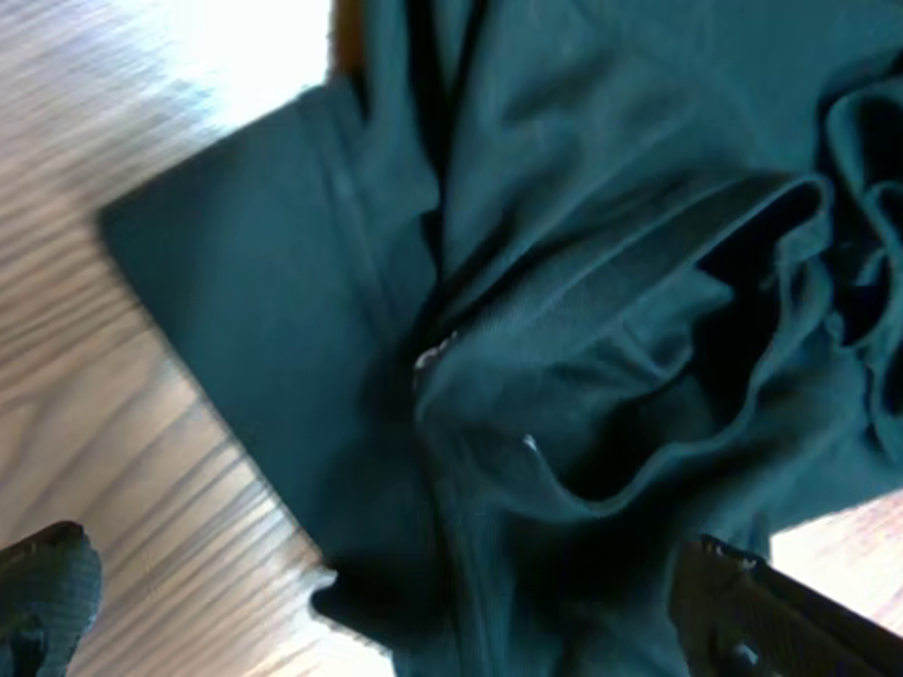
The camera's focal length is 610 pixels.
gripper move toward the dark fabric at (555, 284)	right by 0.048 m, up by 0.011 m, forward by 0.088 m
